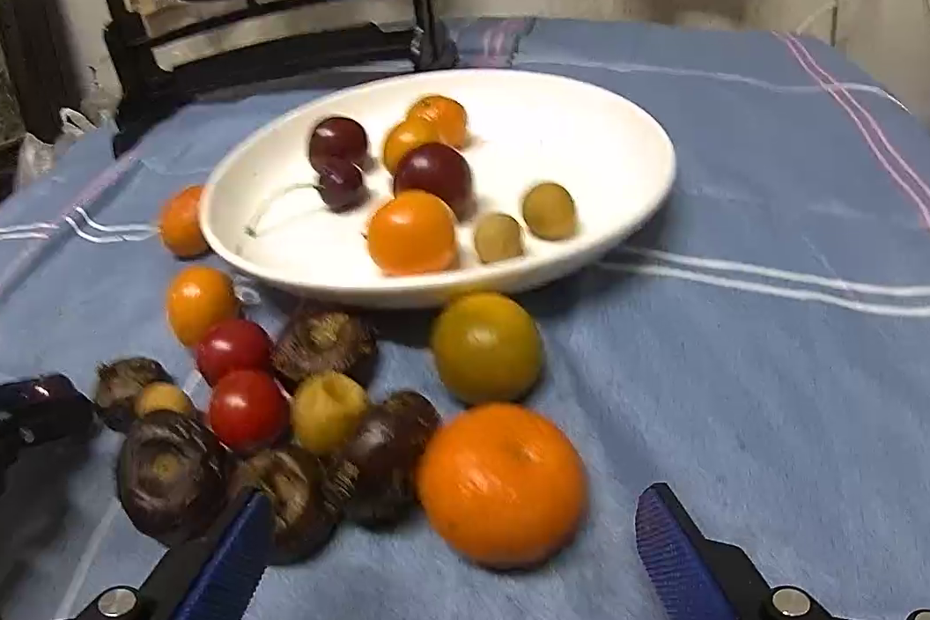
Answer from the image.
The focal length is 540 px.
depth of the large mandarin @ (503, 484): 5.2 inches
lens-to-plate @ (622, 136) distance: 11.5 inches
the large mandarin @ (503, 484) span across: 1.7 inches
